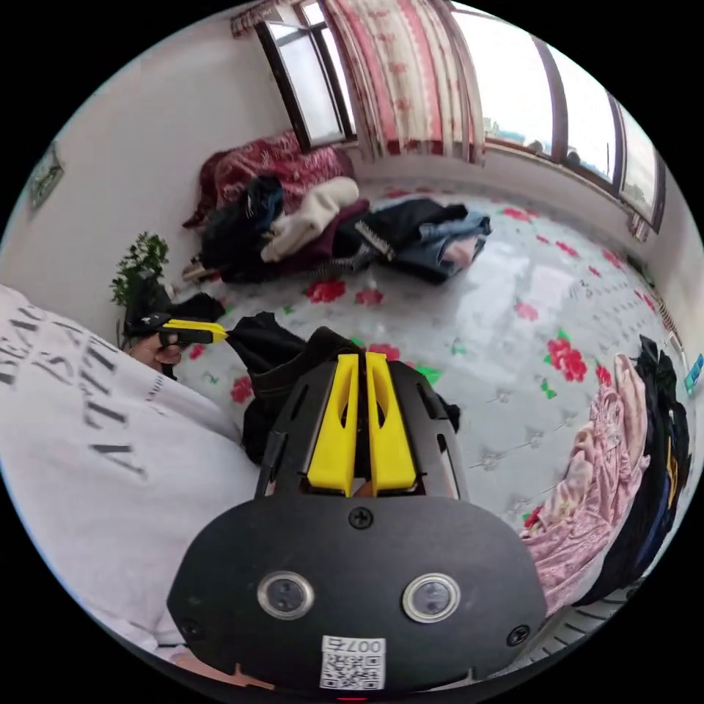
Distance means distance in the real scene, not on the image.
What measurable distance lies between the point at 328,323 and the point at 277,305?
24.5cm

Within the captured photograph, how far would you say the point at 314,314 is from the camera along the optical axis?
24.84 inches

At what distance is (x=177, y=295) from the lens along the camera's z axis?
1.066 m

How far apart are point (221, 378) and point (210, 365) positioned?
0.100 m

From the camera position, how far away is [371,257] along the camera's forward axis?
696mm

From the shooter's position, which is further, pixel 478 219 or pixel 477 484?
pixel 478 219

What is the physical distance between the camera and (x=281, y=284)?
0.775m

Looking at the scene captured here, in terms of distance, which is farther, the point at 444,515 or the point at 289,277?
the point at 289,277

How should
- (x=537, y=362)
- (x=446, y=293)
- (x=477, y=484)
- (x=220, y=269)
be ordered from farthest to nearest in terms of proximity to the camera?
(x=220, y=269) > (x=446, y=293) > (x=537, y=362) > (x=477, y=484)

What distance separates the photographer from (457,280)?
1.935 feet

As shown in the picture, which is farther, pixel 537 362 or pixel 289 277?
pixel 289 277

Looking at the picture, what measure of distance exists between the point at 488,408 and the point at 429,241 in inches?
16.74

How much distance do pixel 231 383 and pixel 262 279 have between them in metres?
0.482

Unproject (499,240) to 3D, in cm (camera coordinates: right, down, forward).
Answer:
(65.6, -52.9, 68.6)

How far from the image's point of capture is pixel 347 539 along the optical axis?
0.133 ft

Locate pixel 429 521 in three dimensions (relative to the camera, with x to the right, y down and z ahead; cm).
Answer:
(2.1, 4.3, 4.3)

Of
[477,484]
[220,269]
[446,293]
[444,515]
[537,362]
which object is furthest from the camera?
[220,269]

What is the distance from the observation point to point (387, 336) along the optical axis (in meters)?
0.528

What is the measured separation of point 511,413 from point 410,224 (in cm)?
52.7

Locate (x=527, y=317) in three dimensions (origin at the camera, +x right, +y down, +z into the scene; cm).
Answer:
(51.9, -12.6, 46.9)

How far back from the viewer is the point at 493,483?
297 mm

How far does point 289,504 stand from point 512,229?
1.292m

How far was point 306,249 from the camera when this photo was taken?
617mm
